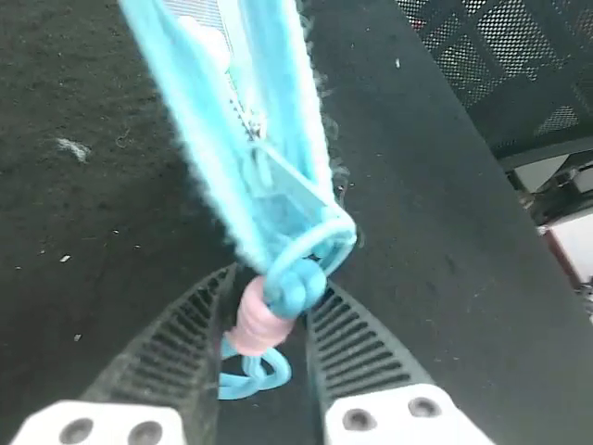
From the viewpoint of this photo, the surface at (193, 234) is 10.2 inches away.
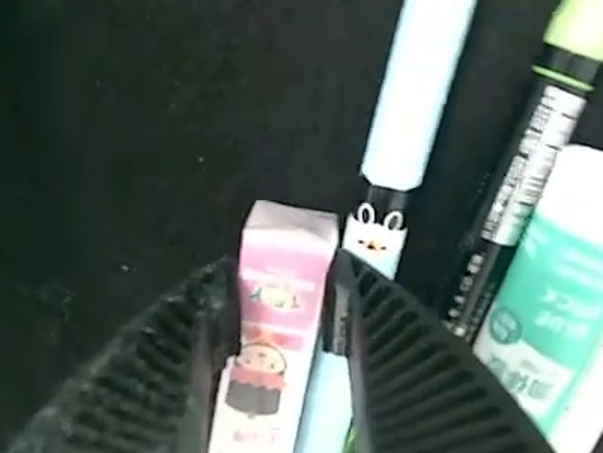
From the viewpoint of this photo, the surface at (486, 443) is 3.5 inches away.
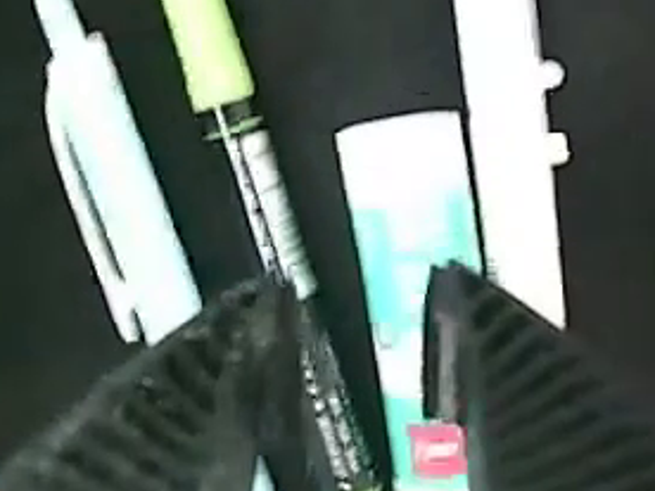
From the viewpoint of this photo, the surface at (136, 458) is 4.1 inches away.
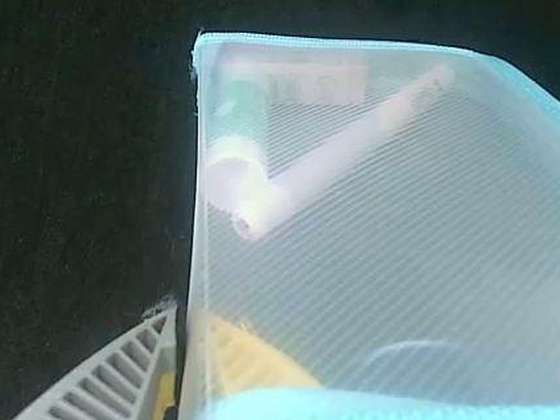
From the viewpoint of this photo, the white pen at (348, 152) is 10.0 inches away.
